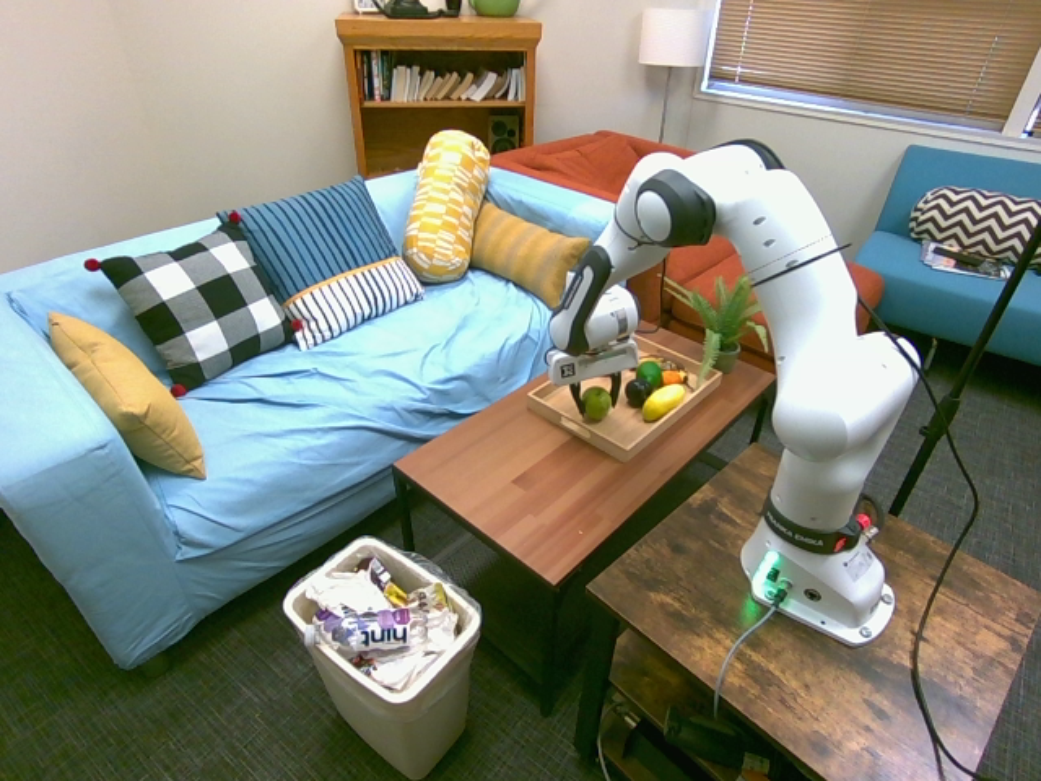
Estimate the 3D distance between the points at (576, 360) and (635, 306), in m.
0.202
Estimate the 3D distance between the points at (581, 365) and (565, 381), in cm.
4.9
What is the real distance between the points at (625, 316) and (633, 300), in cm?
3.8
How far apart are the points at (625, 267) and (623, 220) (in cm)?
7.5
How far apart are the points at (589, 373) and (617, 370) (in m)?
0.063
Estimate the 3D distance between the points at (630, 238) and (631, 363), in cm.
42.5
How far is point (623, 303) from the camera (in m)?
1.211
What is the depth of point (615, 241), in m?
1.044
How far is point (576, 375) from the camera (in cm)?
138.3
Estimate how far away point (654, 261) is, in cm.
105.1
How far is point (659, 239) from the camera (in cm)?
100.9
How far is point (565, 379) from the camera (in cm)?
138.2
